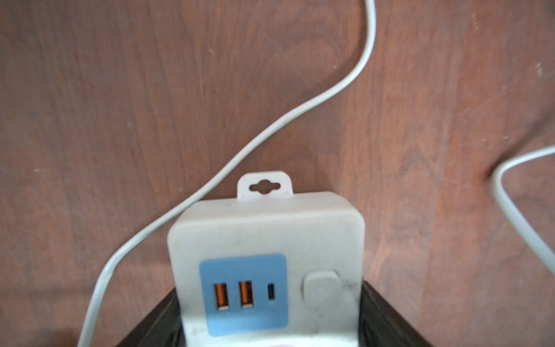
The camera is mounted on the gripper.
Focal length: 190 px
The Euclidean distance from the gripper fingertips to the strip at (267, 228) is 38 mm.
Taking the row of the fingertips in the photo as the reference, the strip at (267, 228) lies above it.
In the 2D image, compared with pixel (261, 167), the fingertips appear lower.
